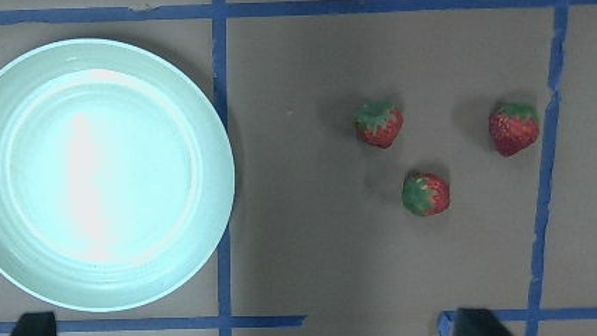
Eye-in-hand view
Q1. Shift needed to aim at the strawberry at (x=512, y=123), excluding any forward motion? (in centimeters) A rough figure will do. Leave out the unit. Use signs: + is right and up.
A1. (19, 1)

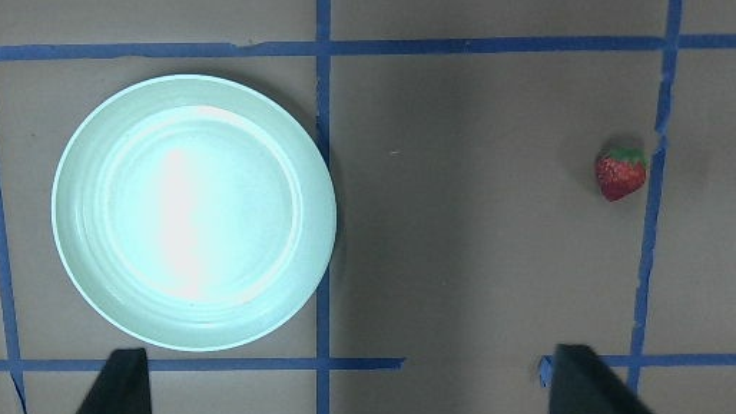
Q2. Shift needed to aim at the strawberry, excluding any forward motion? (in centimeters) A rough figure will do. Leave out the unit. Positive means right and up.
A2. (20, 0)

